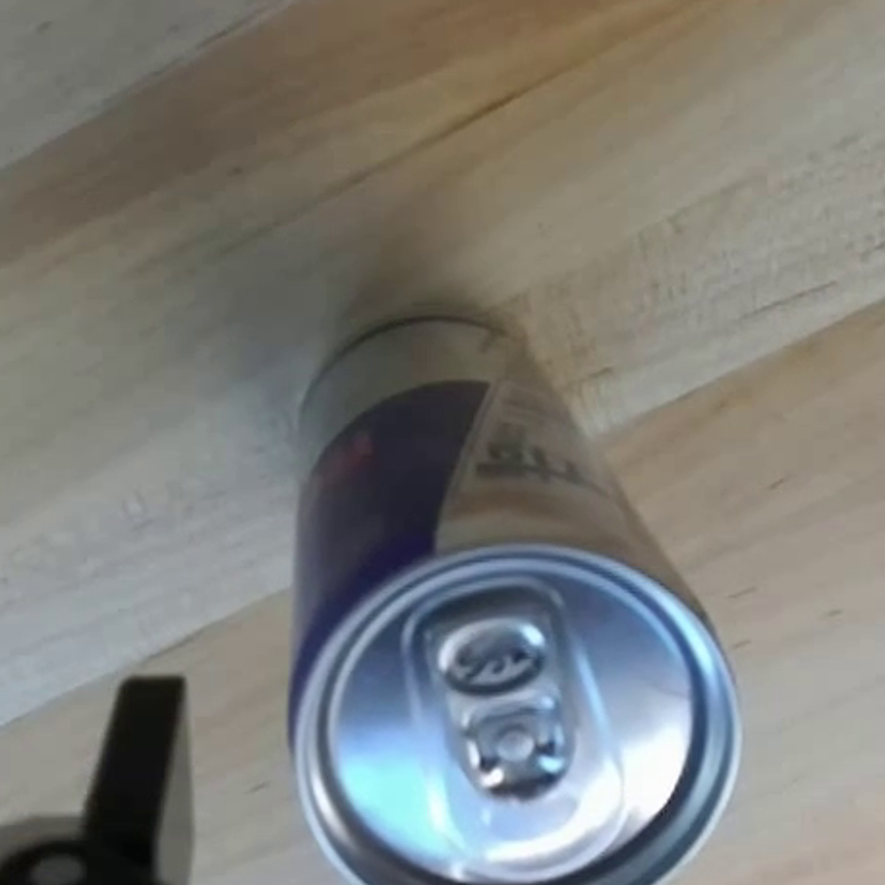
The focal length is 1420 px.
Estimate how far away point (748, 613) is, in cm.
30.0
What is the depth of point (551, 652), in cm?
15.9
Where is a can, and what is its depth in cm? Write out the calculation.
Pixel: (514, 729)
Edge pixels: (296, 624), (708, 624)
Size in pixels = 708 - 296 = 412 px
True size ≈ 4.7 cm
Depth = focal length × true size / size in pixels = 1420 × 4.7 / 412 = 16.2 cm
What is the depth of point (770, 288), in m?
0.275
